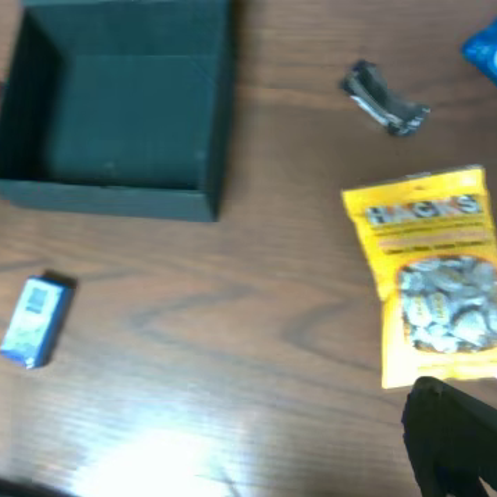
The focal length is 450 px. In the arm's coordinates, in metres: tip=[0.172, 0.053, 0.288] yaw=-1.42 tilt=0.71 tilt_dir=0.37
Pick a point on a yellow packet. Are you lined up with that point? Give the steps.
Yellow packet: at (454, 338)
Where the gripper would land if it went straight down: (249, 378)
Offset right in the picture ≈ 0.156 m
Offset up in the picture ≈ 0.031 m
Picture right, in the arm's axes = (cos(yaw), sin(yaw)) = (cos(-1.42), sin(-1.42)) = (0.150, -0.989)
Picture up, in the arm's axes = (-sin(yaw), cos(yaw)) = (0.989, 0.150)
Move = offset right * picture right + offset up * picture up = 0.156 * (0.150, -0.989) + 0.031 * (0.989, 0.150) = (0.054, -0.150) m
Target = tip + move = (0.172, 0.053) + (0.054, -0.150) = (0.226, -0.097) m
Length of the move = sqrt(0.054^2 + (-0.150)^2) = 0.159 m
Lined up (within 0.02 m)? 0.159 >= 0.02, so no
